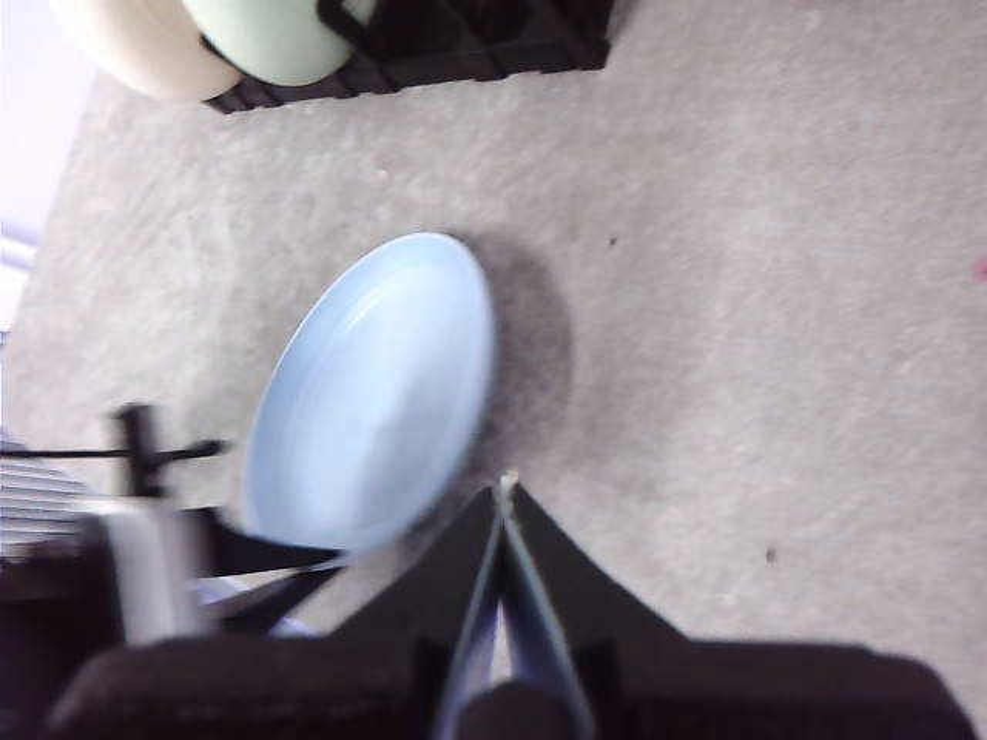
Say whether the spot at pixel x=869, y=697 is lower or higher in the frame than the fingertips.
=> lower
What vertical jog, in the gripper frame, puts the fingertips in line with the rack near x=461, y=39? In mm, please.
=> up by 105 millimeters
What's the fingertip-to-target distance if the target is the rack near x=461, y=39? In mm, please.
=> 359 millimeters
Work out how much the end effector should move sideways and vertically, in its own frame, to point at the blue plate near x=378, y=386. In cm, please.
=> left by 7.9 centimeters, down by 9.5 centimeters
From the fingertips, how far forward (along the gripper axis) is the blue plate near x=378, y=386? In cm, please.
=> 28.5 centimeters
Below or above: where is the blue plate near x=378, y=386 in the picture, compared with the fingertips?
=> above
